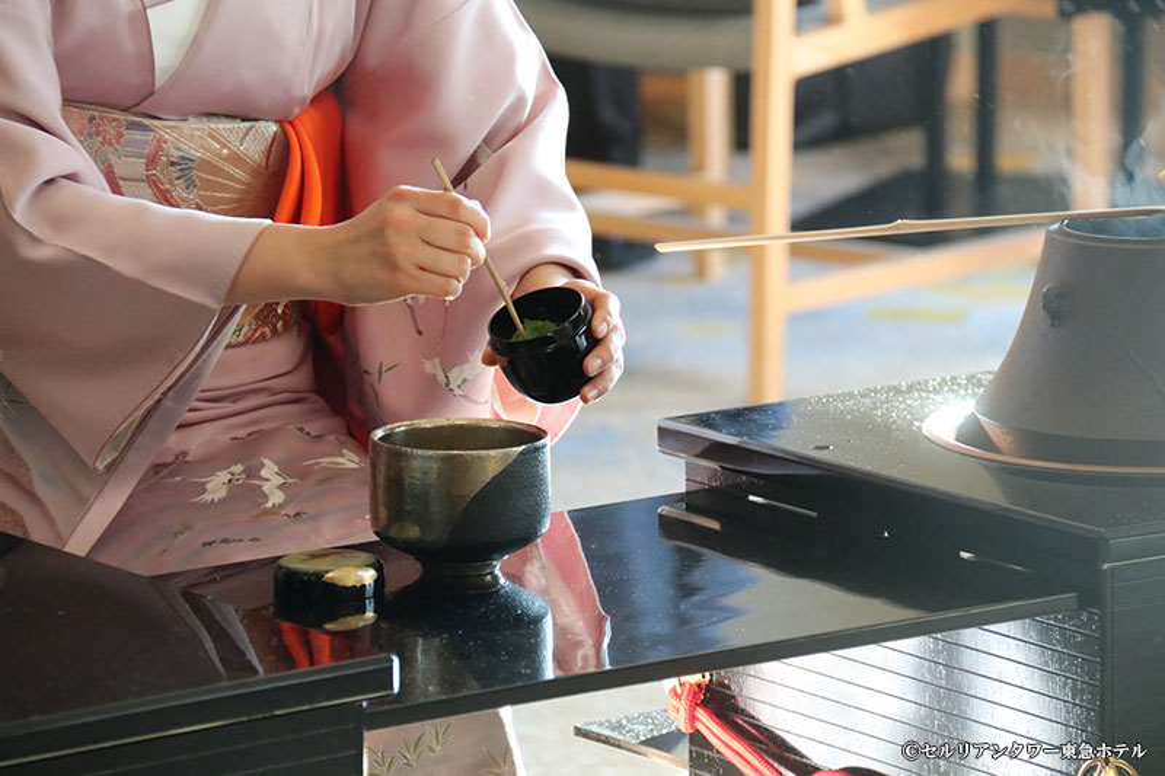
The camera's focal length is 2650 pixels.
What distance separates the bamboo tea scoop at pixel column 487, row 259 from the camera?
The camera sees the bamboo tea scoop at pixel column 487, row 259 at a depth of 180.1 centimeters.
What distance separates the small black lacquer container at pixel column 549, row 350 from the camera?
The camera sees the small black lacquer container at pixel column 549, row 350 at a depth of 181.0 centimeters.
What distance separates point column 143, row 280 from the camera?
The camera sees point column 143, row 280 at a depth of 186.9 centimeters.
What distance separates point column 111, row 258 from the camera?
The camera sees point column 111, row 258 at a depth of 186.9 centimeters.
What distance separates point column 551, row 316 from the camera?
The camera sees point column 551, row 316 at a depth of 186.7 centimeters.
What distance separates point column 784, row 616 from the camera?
The camera sees point column 784, row 616 at a depth of 168.8 centimeters.
